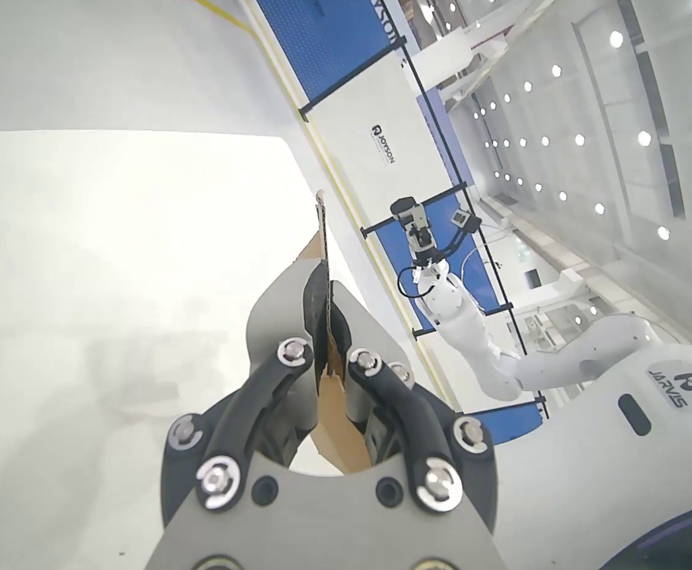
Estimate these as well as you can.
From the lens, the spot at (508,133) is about 631.2 cm away.
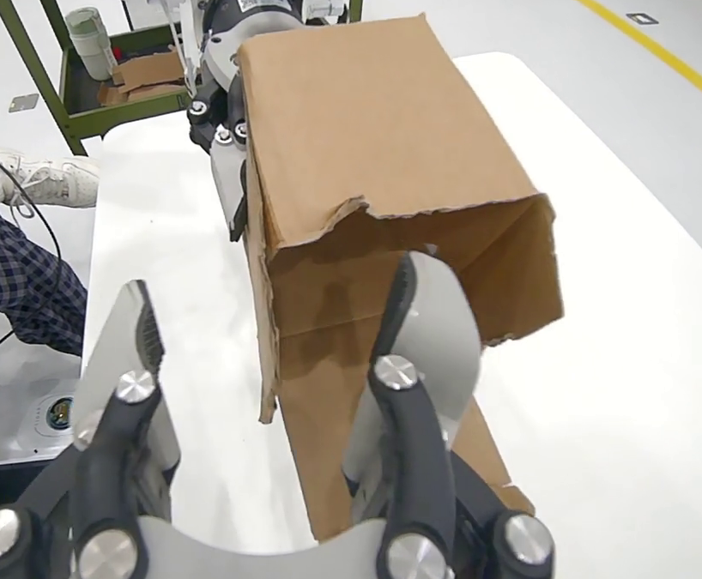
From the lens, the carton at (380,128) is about 13.0 cm away.
